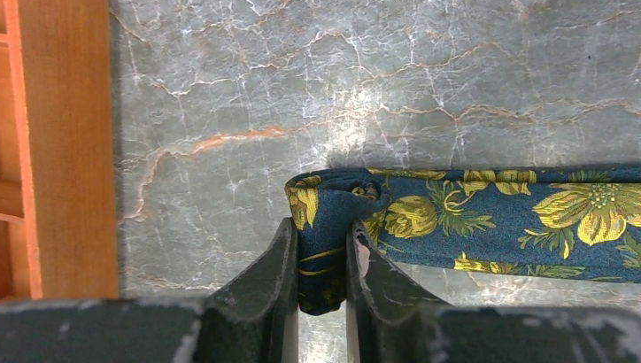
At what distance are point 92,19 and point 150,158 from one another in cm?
7.5

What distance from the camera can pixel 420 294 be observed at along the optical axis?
0.079m

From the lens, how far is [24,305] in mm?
35

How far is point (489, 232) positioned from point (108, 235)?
0.208m

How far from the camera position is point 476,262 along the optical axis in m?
0.168

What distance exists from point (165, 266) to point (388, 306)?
0.625 feet

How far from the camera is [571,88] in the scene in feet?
0.498

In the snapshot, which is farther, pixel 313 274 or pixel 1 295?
pixel 1 295

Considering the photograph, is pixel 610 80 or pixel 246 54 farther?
pixel 246 54

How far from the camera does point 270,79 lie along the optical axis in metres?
0.187

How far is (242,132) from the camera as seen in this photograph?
0.197 meters

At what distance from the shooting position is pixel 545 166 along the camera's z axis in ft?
0.527

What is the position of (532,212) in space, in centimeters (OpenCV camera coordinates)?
(8.7, 1.3, 15.4)

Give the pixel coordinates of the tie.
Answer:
(523,215)

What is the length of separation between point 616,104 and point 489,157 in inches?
2.03

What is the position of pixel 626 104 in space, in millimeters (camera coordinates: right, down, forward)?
(122, -31, 148)

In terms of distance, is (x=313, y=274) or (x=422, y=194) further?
(x=422, y=194)

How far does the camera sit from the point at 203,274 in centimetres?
22.1
